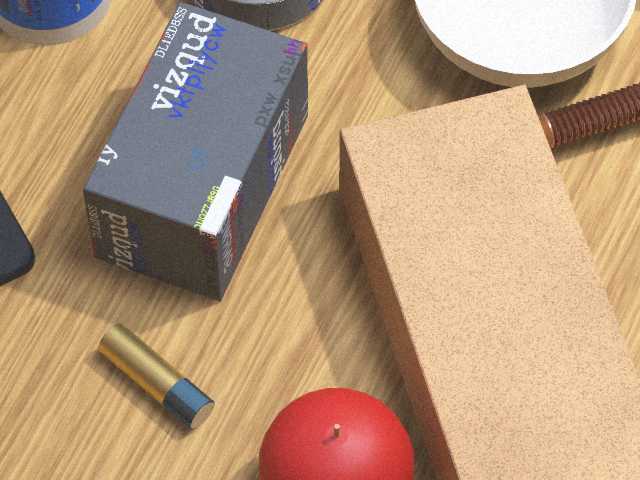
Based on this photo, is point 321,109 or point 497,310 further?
point 321,109

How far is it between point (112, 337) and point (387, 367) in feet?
0.460

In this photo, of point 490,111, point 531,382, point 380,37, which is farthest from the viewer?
point 380,37

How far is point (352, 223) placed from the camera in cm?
125.5

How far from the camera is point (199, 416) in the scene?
119.4 centimetres

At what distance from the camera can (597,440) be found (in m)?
1.134

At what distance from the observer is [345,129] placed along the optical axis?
121.9 cm

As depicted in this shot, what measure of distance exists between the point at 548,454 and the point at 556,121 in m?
0.210

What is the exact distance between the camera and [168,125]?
1207 millimetres

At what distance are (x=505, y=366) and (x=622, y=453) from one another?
70mm

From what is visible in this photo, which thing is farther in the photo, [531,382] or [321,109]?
[321,109]

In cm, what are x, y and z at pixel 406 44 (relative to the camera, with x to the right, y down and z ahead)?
(4.7, -10.7, 131.7)

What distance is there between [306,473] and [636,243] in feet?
0.796

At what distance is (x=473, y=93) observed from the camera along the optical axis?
4.268 feet

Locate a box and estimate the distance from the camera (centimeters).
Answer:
(198,150), 120.0 centimeters

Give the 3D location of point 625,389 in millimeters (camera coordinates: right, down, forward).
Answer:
(146, 71, 1147)

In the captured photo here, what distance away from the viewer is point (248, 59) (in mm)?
1227

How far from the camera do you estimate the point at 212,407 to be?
1.200 m
